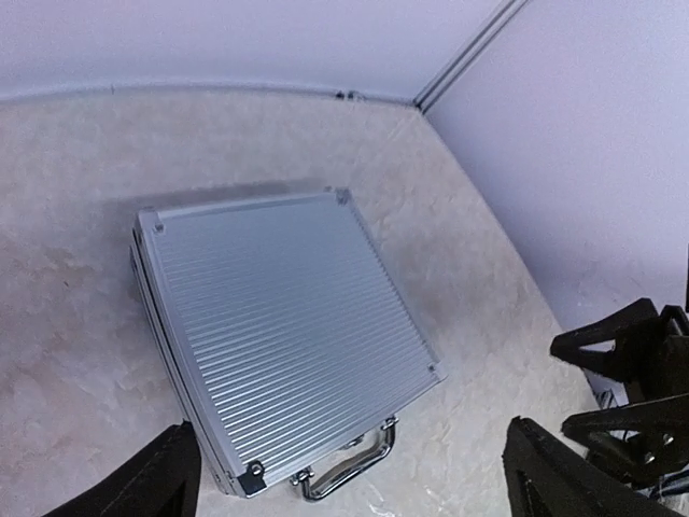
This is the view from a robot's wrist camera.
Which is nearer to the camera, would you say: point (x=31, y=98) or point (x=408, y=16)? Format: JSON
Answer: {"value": "point (x=31, y=98)"}
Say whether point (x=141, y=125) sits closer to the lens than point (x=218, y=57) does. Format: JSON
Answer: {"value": true}
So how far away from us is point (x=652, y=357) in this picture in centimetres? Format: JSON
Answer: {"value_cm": 19.1}
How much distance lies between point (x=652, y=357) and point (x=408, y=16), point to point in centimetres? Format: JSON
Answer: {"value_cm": 57.5}
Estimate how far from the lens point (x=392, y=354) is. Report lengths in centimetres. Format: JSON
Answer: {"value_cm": 30.0}
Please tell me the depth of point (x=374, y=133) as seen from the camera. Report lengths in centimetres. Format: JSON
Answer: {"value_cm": 58.7}
